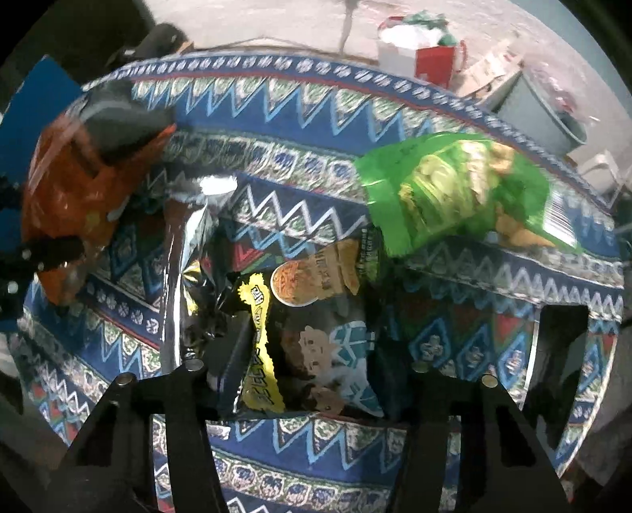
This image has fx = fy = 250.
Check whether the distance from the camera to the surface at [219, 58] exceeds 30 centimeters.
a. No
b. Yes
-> a
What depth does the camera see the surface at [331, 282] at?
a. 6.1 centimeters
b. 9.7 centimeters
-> b
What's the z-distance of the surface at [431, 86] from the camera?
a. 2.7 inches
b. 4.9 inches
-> b
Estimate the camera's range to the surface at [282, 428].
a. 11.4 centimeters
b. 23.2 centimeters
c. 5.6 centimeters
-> a
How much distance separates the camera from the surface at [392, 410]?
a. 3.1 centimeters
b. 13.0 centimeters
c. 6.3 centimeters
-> c
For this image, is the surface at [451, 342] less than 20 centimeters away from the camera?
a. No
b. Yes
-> b
